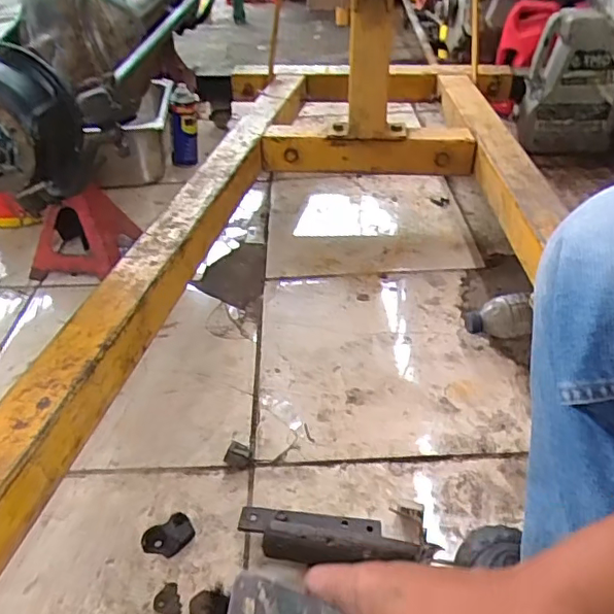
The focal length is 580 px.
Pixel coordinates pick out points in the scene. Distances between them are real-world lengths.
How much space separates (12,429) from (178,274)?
1.042ft

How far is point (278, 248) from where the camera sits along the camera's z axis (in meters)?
1.11

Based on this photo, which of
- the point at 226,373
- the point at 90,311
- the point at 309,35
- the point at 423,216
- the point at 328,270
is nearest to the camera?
the point at 90,311

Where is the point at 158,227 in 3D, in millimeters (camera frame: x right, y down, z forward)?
(-217, -117, 849)

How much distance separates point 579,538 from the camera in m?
0.26

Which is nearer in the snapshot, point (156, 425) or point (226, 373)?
point (156, 425)

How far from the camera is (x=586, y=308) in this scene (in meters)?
0.35

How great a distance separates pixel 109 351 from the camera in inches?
25.98

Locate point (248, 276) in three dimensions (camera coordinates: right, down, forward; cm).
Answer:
(-10.6, -5.5, 105.6)

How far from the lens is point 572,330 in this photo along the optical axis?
35.5 cm

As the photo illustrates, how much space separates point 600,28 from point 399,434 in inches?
38.48

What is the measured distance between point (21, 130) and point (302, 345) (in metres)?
0.48

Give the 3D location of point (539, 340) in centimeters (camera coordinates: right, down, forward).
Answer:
(16.9, 2.4, 42.2)

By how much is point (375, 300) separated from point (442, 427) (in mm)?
276

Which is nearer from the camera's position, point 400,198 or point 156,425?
point 156,425

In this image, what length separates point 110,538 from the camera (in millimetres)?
655

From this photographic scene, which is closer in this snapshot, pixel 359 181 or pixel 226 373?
pixel 226 373

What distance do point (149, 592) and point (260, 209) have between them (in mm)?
817

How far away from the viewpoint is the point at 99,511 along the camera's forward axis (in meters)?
0.68

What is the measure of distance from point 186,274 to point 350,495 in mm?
379

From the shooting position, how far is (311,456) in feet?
2.44

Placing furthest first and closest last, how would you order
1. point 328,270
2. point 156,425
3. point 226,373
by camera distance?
point 328,270, point 226,373, point 156,425

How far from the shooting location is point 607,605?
244mm
